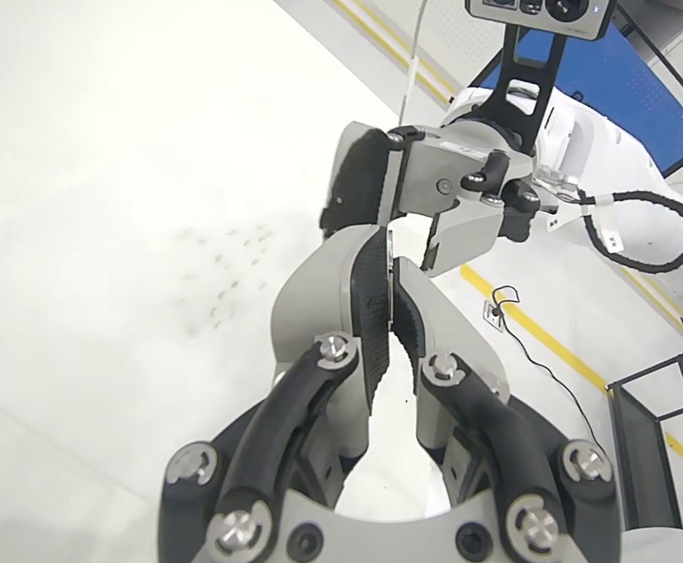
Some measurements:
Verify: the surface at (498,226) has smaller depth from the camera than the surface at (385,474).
yes

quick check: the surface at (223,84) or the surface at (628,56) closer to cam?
surface at (223,84)

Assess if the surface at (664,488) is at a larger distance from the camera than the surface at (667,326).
no

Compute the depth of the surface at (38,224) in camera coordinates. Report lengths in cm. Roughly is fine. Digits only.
27

